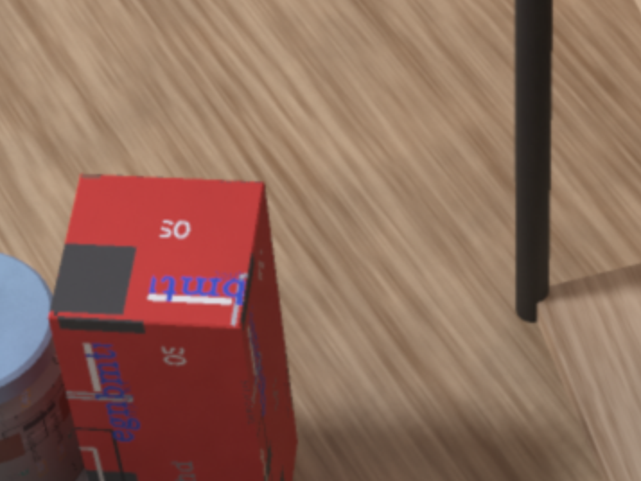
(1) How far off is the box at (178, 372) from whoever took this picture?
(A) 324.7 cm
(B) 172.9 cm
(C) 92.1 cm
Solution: (C) 92.1 cm
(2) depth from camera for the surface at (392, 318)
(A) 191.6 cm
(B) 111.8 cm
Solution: (B) 111.8 cm
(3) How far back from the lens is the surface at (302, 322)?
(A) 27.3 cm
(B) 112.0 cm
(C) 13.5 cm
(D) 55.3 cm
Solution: (B) 112.0 cm
